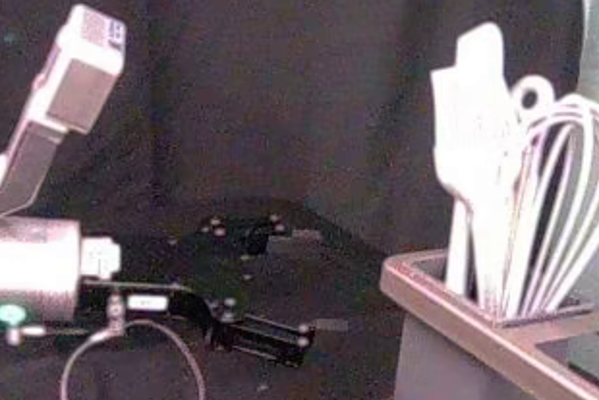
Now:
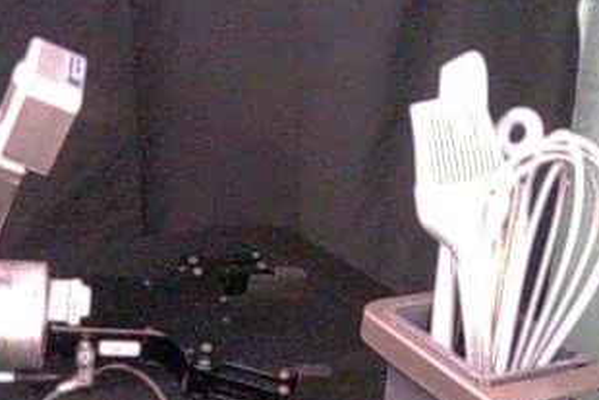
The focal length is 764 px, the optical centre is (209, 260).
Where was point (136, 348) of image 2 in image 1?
[163, 303]
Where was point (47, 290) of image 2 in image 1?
[79, 247]
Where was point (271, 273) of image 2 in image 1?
[289, 235]
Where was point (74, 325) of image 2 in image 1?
[106, 279]
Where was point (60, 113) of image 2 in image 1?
[104, 75]
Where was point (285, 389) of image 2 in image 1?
[304, 341]
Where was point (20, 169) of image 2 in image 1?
[62, 128]
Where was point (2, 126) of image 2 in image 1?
[46, 88]
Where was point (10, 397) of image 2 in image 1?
[33, 354]
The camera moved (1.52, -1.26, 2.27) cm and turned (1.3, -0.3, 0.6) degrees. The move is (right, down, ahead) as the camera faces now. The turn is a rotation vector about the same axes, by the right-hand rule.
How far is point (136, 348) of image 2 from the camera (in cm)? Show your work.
Same point in image 1: (163, 303)
Lens distortion: small
Without the rotation = (163, 303) rotated by (-1.3, 0.3, -0.6) degrees = (167, 321)
Shift in x = 167 - 136 = 31 px
Pixels from centre = 167 - 209 = -42 px
Depth = (focal length · move right - pixels from centre · move ahead) / shift = (764 · 1.52 - (-42) · 2.27) / 31 = (1161.28 - (-95.34)) / 31 = 1256.62 / 31 = 40.5 cm
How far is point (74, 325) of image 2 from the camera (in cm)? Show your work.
Same point in image 1: (106, 279)
Lens distortion: small
Without the rotation = (106, 279) rotated by (-1.3, 0.3, -0.6) degrees = (110, 297)
Shift in x = 110 - 74 = 36 px
Pixels from centre = 110 - 209 = -99 px
Depth = (focal length · move right - pixels from centre · move ahead) / shift = (764 · 1.52 - (-99) · 2.27) / 36 = (1161.28 - (-224.73)) / 36 = 1386.01 / 36 = 38.5 cm
